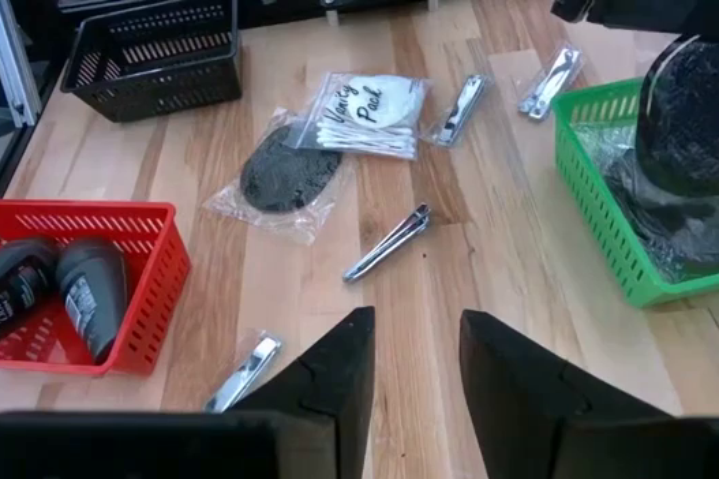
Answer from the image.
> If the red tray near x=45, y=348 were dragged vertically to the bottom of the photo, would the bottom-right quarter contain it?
no
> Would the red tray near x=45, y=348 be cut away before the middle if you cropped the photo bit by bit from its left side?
yes
